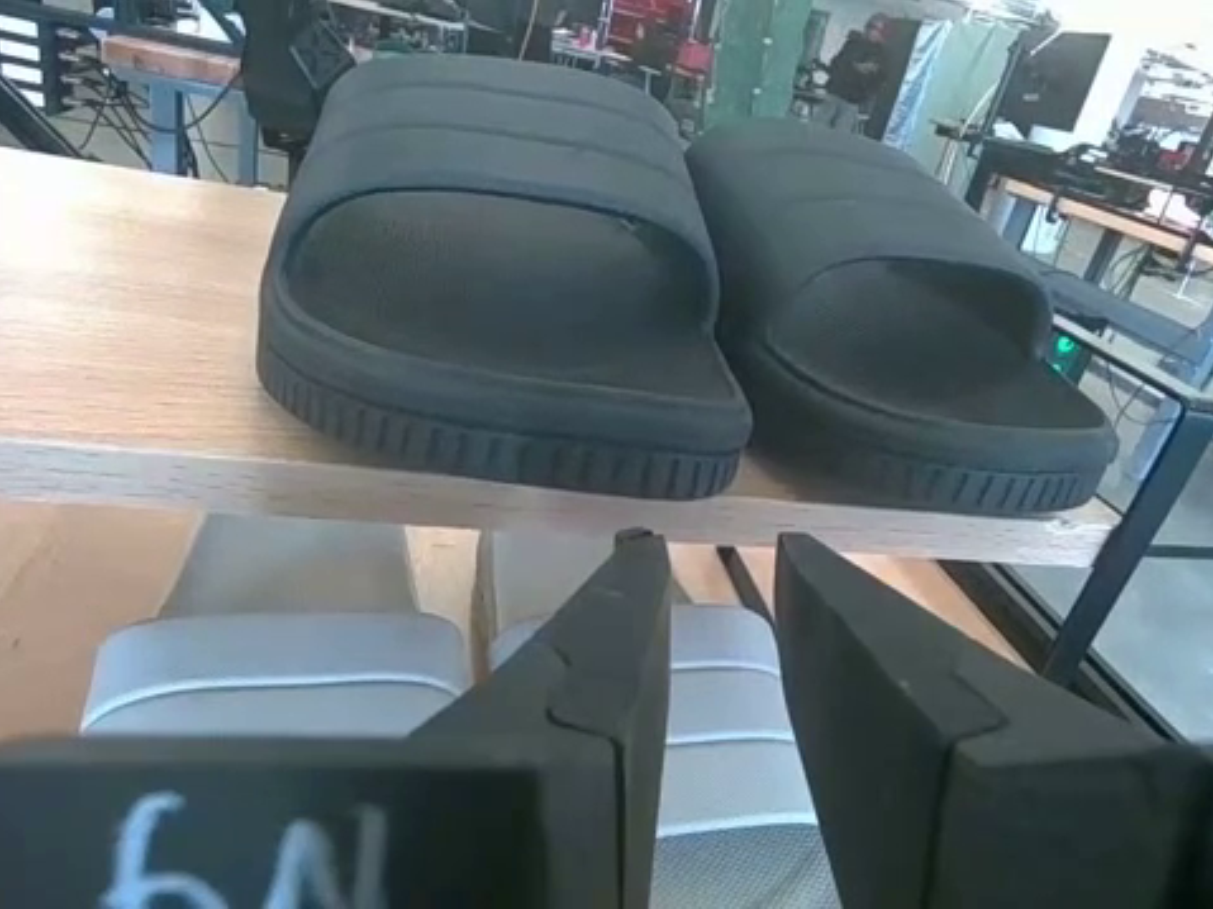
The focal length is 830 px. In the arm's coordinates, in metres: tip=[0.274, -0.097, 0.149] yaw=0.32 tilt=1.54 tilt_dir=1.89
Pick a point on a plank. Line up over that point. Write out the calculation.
Plank: pixel (39, 376)
Spot straight below the gripper: (683, 673)
Error right in the image: about -0.120 m
Error up in the image: about 0.049 m
Image right, in the arm's axes = (cos(yaw), sin(yaw)) = (cos(0.32), sin(0.32)) = (0.949, 0.315)
Image up, in the arm's axes = (-sin(yaw), cos(yaw)) = (-0.315, 0.949)
Move = error right * image right + error up * image up = -0.120 * (0.949, 0.315) + 0.049 * (-0.315, 0.949) = (-0.129, 0.009) m
Target = tip + move = (0.274, -0.097) + (-0.129, 0.009) = (0.145, -0.088) m
Length of the move = sqrt((-0.129)^2 + 0.009^2) = 0.129 m
Lined up before moving (within 0.02 m)? 0.129 >= 0.02, so no
